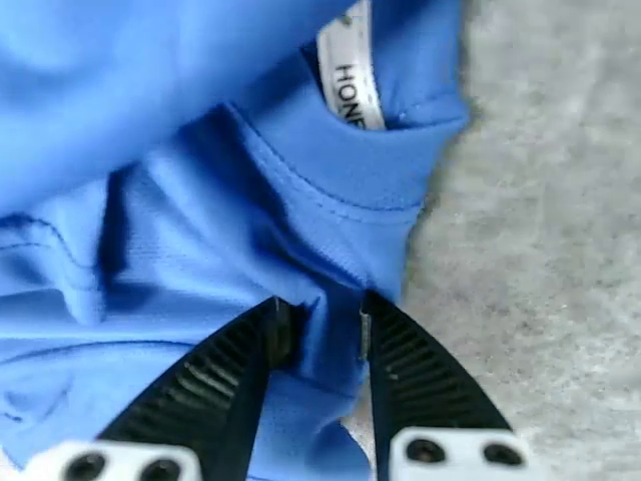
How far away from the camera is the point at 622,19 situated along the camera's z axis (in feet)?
0.297

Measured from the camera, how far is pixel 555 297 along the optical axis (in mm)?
123

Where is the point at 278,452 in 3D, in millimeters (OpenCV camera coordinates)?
(-9, 66, 138)

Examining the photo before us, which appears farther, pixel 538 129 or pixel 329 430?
pixel 329 430

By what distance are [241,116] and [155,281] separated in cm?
5.2

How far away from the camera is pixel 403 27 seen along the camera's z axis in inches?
3.78

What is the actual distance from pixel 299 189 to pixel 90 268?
6.0cm

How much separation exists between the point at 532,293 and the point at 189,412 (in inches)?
3.61

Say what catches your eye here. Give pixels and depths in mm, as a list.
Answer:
- blue shirt (199,231): 117 mm

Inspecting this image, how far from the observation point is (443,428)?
0.263 feet

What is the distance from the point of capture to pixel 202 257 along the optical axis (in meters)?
0.121

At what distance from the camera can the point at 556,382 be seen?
0.139m

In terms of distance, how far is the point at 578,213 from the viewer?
0.111m

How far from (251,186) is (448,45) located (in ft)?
0.181

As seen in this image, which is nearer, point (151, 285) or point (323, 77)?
point (323, 77)

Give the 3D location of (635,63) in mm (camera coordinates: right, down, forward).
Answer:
(67, -35, 93)

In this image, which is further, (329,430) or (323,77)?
(329,430)

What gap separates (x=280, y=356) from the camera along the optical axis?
121mm
